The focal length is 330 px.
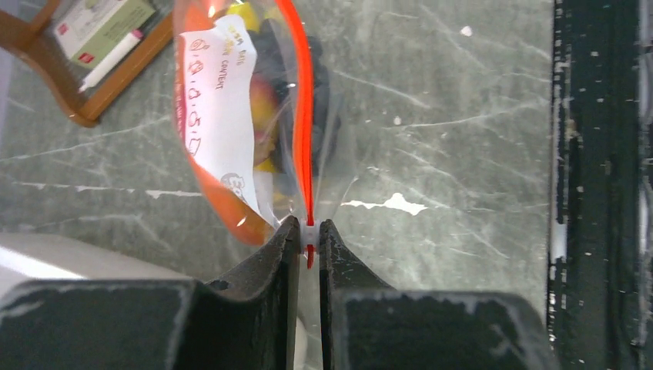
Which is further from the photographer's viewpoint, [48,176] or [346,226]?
[48,176]

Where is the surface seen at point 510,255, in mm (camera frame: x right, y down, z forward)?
(164, 60, 292)

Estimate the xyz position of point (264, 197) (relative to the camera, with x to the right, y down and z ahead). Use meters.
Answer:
(-0.031, 0.005, 0.171)

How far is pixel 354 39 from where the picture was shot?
34.8 cm

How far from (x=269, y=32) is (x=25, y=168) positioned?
48.7 cm

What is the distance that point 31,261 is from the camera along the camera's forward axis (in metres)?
0.248

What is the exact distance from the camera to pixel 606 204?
274mm

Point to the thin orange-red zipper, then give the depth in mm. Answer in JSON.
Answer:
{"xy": [306, 115], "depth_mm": 160}

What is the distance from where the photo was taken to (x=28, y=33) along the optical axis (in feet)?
1.435

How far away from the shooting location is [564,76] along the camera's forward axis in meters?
0.291

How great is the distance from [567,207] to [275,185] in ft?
0.850

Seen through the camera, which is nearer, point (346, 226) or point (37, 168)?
point (346, 226)

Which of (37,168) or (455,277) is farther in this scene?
(37,168)

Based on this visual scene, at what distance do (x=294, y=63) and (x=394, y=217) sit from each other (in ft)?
0.635

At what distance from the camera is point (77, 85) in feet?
1.383

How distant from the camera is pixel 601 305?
0.269 metres

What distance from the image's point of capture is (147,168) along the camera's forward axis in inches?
16.06

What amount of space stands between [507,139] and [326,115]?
17.3 cm
